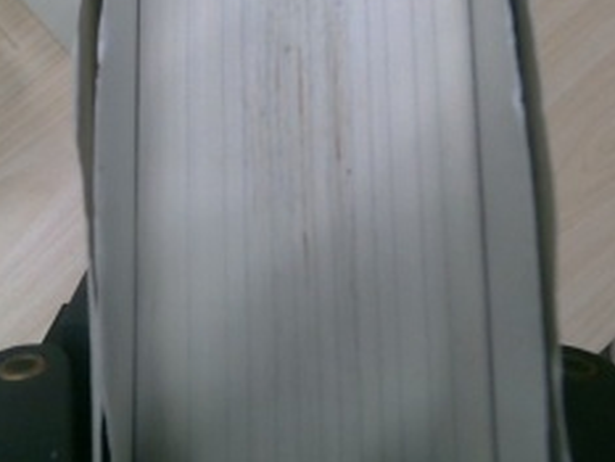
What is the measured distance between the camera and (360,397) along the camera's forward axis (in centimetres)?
6.3

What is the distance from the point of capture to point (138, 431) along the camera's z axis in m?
0.063

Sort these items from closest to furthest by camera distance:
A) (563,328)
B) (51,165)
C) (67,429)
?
(67,429)
(51,165)
(563,328)

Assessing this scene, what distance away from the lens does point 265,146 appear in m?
0.065

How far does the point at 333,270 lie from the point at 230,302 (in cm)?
1.2

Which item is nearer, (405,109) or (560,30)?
(405,109)

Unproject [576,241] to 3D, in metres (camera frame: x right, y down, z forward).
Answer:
(0.134, 0.005, 0.317)

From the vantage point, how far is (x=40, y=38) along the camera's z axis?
0.909 feet

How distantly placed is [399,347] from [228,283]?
2.0 centimetres

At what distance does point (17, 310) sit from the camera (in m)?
0.263

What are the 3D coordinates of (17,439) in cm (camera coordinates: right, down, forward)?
(-3.2, 2.3, 5.9)

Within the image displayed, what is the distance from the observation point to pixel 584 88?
327mm

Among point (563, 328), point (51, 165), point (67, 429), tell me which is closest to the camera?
point (67, 429)

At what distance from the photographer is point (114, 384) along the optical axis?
0.063 metres

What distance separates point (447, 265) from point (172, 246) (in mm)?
30

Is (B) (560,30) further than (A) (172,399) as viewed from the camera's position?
Yes

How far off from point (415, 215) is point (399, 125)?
0.033 feet

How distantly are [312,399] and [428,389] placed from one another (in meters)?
0.012

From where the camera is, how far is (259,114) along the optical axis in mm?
65

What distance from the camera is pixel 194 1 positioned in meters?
0.066

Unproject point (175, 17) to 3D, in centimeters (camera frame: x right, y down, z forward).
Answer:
(-1.6, -2.5, 6.6)

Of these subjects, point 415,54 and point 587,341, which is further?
point 587,341
